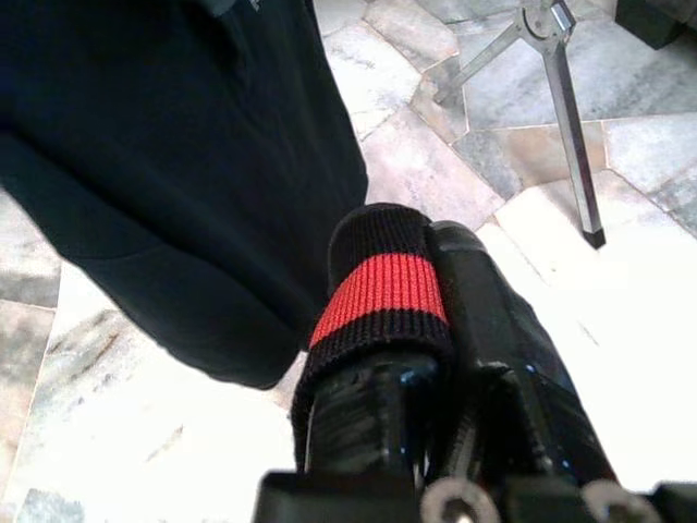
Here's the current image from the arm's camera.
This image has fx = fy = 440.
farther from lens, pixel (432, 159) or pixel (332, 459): pixel (432, 159)
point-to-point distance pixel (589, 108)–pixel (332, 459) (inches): 38
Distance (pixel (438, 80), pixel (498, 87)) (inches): 5
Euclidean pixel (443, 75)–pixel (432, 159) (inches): 9
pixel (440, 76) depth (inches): 37
